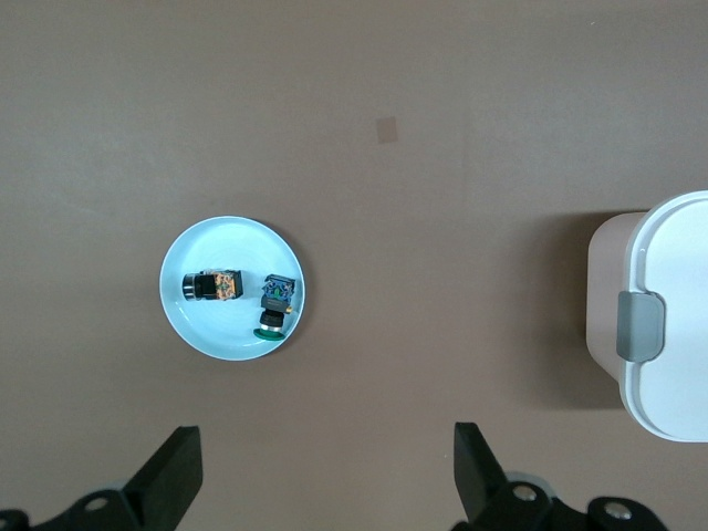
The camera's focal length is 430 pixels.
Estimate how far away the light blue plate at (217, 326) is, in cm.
54.3
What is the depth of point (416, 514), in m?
0.59
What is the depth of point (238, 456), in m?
0.59
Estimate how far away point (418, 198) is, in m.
0.53
